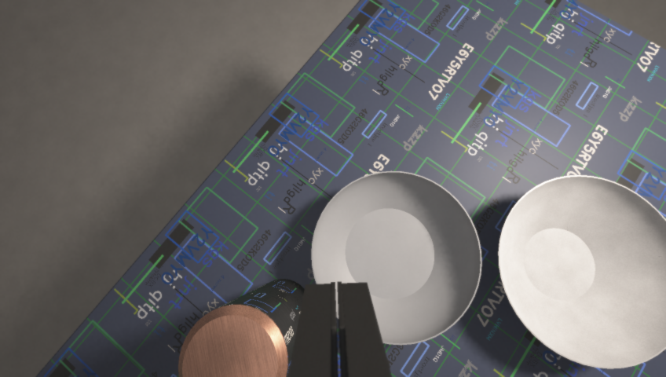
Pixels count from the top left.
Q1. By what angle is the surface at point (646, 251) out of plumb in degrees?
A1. 47

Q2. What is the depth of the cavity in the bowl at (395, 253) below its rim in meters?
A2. 0.03

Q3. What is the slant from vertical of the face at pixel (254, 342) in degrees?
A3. 90

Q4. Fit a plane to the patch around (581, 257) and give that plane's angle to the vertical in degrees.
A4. 90

